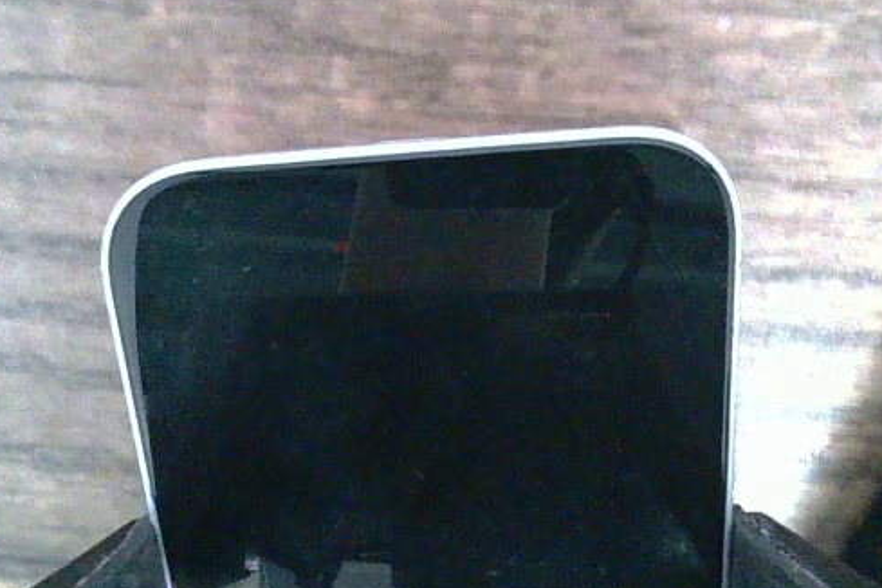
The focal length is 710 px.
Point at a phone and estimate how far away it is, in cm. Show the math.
Position in the image: (428, 367)
Endpoints: (136, 428), (730, 426)
Size in pixels = √((730 - 136)² + (428 - 426)²) = 594 px
Physical size ≈ 6.8 cm
Depth = focal length × physical size / size in pixels = 710 × 6.8 / 594 = 8.1 cm
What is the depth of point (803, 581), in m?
0.072
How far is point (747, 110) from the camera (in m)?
0.081
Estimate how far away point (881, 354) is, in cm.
9.1
